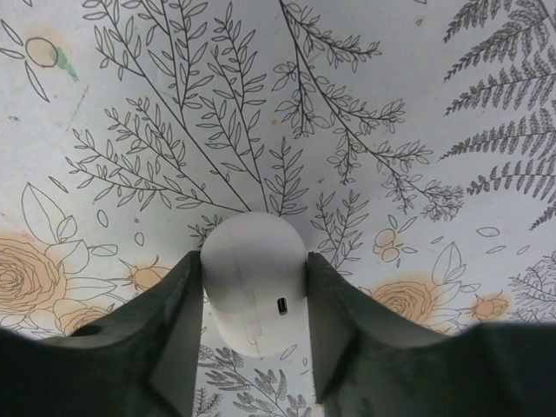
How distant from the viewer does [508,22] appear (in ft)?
0.412

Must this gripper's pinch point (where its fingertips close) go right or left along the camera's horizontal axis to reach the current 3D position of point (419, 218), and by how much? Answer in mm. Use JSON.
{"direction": "right", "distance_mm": 69}

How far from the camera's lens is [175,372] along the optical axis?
83 mm

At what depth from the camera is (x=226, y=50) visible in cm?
11.3

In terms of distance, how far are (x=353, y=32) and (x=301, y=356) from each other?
155 millimetres

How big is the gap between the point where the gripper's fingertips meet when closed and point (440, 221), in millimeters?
82

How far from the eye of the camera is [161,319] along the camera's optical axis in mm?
79

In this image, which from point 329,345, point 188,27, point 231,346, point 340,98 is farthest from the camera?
point 231,346

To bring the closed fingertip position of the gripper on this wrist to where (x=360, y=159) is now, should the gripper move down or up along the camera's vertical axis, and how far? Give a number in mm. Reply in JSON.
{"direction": "up", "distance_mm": 38}

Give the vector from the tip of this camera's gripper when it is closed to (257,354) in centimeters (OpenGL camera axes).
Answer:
(0.1, -3.8, -0.1)

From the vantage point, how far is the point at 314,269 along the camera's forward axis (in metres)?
0.122

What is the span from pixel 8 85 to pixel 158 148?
4.6cm

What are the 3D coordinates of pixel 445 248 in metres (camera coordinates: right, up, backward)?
(0.076, -0.018, -0.174)

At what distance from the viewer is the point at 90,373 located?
46 millimetres

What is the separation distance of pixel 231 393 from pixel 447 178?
0.510 ft

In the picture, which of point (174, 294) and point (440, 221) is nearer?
point (174, 294)

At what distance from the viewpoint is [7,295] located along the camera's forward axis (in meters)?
0.144

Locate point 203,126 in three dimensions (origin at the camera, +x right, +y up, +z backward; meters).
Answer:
(-0.025, 0.027, -0.124)

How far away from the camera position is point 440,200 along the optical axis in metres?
0.159

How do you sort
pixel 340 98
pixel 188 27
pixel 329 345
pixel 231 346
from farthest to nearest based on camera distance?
1. pixel 231 346
2. pixel 340 98
3. pixel 188 27
4. pixel 329 345

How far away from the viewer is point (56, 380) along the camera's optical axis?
0.040 m

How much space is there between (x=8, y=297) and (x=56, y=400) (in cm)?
13.4

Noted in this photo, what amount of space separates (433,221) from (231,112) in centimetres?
9.9

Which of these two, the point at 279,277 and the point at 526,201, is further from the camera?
the point at 526,201

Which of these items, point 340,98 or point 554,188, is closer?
point 340,98

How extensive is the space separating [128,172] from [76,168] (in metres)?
0.017

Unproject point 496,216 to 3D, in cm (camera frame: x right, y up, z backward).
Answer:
(9.6, -0.4, -17.0)
